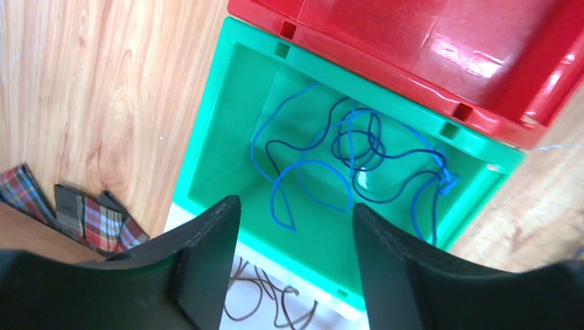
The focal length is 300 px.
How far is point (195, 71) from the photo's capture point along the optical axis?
0.250 meters

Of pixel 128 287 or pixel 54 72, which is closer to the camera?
pixel 128 287

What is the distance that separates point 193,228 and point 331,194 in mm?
159

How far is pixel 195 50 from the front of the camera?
0.802 ft

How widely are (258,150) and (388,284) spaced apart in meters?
0.181

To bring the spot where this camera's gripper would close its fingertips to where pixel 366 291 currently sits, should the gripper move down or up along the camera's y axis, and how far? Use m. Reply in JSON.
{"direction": "down", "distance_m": 0.029}

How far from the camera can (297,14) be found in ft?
0.680

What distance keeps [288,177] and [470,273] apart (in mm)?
196

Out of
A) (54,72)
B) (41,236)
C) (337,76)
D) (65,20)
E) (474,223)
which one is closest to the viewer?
(337,76)

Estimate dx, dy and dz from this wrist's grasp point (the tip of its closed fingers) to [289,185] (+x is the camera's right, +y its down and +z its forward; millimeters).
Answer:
(-6, -3, 102)

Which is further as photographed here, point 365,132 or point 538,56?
point 365,132

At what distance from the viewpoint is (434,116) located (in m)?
0.137

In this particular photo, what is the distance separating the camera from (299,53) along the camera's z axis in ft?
0.478

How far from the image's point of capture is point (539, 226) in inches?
8.29

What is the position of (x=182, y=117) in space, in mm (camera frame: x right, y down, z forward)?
(-103, -46, 267)

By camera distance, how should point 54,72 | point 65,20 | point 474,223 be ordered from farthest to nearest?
1. point 54,72
2. point 65,20
3. point 474,223

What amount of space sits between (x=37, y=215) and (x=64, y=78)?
177 millimetres

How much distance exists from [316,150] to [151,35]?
17.2cm

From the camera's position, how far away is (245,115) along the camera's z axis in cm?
21.3

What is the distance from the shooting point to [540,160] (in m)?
0.198

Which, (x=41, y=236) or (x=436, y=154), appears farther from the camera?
(x=41, y=236)

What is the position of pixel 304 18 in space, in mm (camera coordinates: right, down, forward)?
(5, -106, 209)

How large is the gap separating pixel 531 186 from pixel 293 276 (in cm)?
17.5

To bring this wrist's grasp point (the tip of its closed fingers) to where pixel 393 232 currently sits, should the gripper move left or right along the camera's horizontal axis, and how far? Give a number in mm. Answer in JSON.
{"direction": "right", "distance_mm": 33}

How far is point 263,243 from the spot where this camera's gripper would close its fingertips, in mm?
50

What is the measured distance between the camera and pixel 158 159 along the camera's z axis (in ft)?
0.949

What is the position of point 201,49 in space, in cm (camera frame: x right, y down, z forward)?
(-7.9, -9.8, 24.3)
